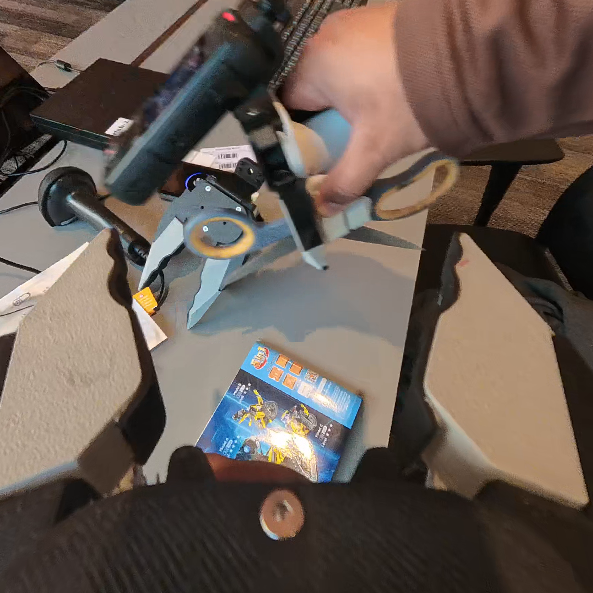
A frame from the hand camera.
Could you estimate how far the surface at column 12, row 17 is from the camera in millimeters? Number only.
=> 2067
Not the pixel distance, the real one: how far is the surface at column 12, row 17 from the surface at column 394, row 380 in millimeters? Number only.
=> 3108
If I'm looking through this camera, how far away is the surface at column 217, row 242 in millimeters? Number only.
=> 382
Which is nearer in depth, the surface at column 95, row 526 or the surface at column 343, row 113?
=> surface at column 95, row 526
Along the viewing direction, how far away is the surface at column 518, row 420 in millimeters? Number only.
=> 70
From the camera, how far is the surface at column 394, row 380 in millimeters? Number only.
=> 410
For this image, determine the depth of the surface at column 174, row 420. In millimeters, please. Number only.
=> 380
